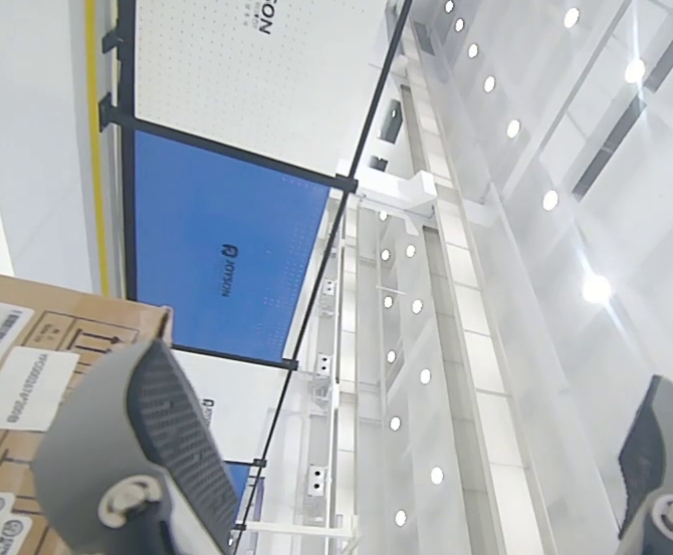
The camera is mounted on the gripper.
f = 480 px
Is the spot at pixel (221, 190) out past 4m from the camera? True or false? false
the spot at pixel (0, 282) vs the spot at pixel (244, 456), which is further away the spot at pixel (244, 456)
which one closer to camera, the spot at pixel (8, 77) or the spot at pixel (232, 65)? the spot at pixel (8, 77)
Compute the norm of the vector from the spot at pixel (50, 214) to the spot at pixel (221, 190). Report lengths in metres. about 0.79m
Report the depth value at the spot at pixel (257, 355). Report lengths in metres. about 3.36m
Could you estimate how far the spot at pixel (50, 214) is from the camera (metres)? about 2.09m
